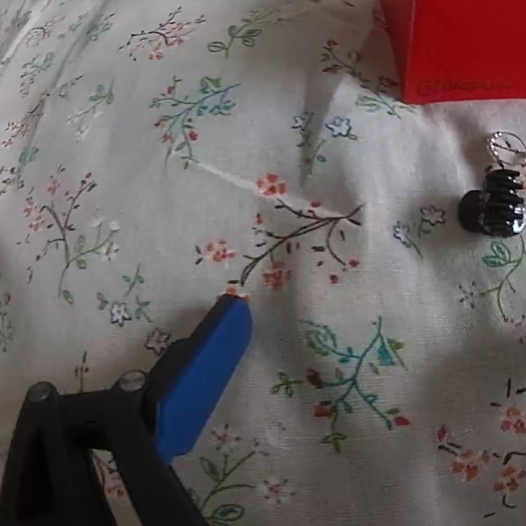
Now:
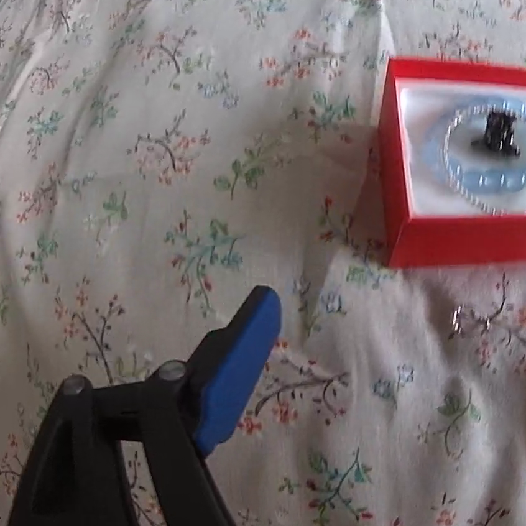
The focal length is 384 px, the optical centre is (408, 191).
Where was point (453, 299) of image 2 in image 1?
[485, 129]
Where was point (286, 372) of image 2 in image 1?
[282, 221]
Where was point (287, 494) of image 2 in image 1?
[284, 398]
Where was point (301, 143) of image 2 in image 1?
[301, 6]
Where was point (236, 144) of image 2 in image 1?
[233, 18]
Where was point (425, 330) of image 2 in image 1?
[456, 164]
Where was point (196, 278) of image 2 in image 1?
[180, 132]
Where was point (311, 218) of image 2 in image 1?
[313, 60]
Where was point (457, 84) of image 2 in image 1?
out of view
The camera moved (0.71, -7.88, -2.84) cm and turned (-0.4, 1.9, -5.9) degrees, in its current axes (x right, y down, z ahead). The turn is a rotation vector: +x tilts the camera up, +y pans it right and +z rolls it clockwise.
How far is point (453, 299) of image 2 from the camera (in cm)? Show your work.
Same point in image 1: (485, 129)
Lens distortion: small
With the camera's turn undone = (485, 129) rotated by (0.4, -1.9, 5.9) degrees = (478, 134)
Parallax in y = 134 - 299 = -165 px
Pixels from centre = 134 - 191 = -57 px
Depth = (focal length * move down - pixels from centre * move ahead) / parallax = (384 * (-7.88) - (-57) * (-2.84)) / (-165) = (-3025.92 - 161.88) / (-165) = -3187.8 / (-165) = 19.3 cm
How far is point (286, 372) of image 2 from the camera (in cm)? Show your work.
Same point in image 1: (282, 221)
Lens distortion: too large to triangulate
Depth by eye: about 15.4 cm
